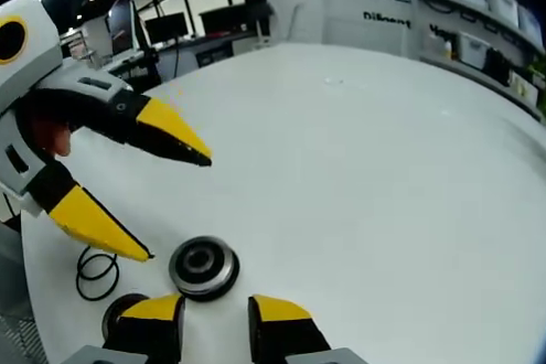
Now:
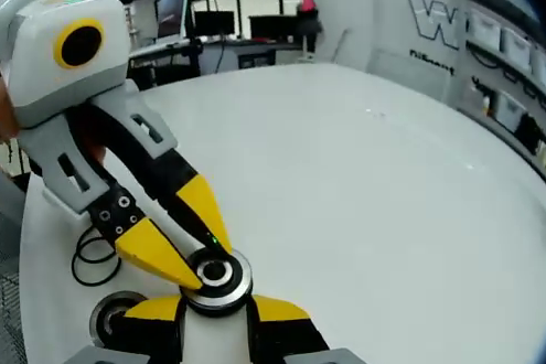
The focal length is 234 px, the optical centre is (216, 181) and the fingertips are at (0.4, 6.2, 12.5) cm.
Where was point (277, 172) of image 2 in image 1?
[246, 158]
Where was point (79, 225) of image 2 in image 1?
[76, 246]
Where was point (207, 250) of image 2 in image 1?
[190, 242]
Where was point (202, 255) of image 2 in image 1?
[186, 247]
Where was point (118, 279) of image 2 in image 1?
[119, 287]
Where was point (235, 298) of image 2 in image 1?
[221, 279]
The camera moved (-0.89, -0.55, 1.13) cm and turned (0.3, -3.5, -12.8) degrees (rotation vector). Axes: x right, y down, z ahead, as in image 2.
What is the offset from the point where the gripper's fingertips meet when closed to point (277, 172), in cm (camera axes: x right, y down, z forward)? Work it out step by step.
Match in image 1: (246, 158)
Lens distortion: small
With the camera's turn undone = (246, 158) rotated by (-0.3, 3.5, 12.8) degrees = (265, 168)
Disparity in x = 265 - 277 = -12 px
Pixels from centre = 265 - 216 = 49 px
Depth = (focal length × move right - pixels from centre × move ahead) / disparity = (234 × (-0.89) - 49 × 1.13) / (-12) = (-208.26 - 55.37) / (-12) = -263.63 / (-12) = 22.0 cm
Right of the camera = (x - centre x) × depth / focal length = (277 - 216) × 22.0 / 234 = 5.7 cm
Down from the camera = (y - centre y) × depth / focal length = (172 - 181) × 22.0 / 234 = -0.8 cm
From the fingertips = (right, down, depth) - fingertips = (5.7, -0.8, 22.0) - (0.4, 6.2, 12.5) = (5.3, -7.0, 9.5) cm
Between the fingers? no
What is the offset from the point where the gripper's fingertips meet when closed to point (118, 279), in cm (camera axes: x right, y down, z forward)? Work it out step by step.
Match in image 1: (119, 287)
Lens distortion: large, but it has little effect on this depth
With the camera's turn undone = (119, 287) rotated by (-0.3, 3.5, 12.8) degrees = (115, 264)
Disparity in y = 264 - 279 = -15 px
Pixels from centre = 264 - 181 = 83 px
Depth = (focal length × move down - pixels from centre × move ahead) / disparity = (234 × (-0.55) - 83 × 1.13) / (-15) = (-128.7 - 93.79) / (-15) = -222.49 / (-15) = 14.8 cm
Right of the camera ≈ -7.2 cm
Down from the camera ≈ 7.2 cm
From the fingertips = (right, down, depth) - fingertips = (-7.2, 7.2, 14.8) - (0.4, 6.2, 12.5) = (-7.6, 1.0, 2.3) cm
Between the fingers? no
